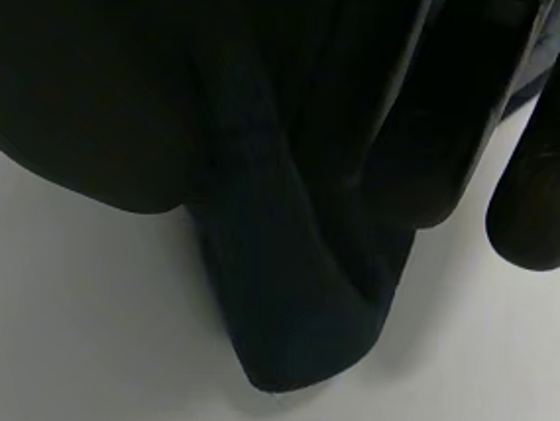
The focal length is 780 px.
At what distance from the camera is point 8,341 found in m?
0.116

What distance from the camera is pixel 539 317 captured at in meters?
0.162

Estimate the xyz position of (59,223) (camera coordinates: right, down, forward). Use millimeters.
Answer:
(-36, 2, 127)

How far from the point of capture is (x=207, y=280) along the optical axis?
133 mm

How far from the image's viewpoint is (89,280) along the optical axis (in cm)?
12.5

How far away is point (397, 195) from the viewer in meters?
0.118

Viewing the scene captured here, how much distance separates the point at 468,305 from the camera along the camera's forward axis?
0.155 m

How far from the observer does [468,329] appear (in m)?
0.152

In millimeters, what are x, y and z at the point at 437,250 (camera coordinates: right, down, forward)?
(32, 8, 159)

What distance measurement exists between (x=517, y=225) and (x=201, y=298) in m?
0.053

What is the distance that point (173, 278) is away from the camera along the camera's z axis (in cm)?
13.1

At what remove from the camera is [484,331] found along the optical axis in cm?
15.4

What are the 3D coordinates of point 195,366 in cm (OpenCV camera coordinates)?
(-1.4, 2.6, 12.6)
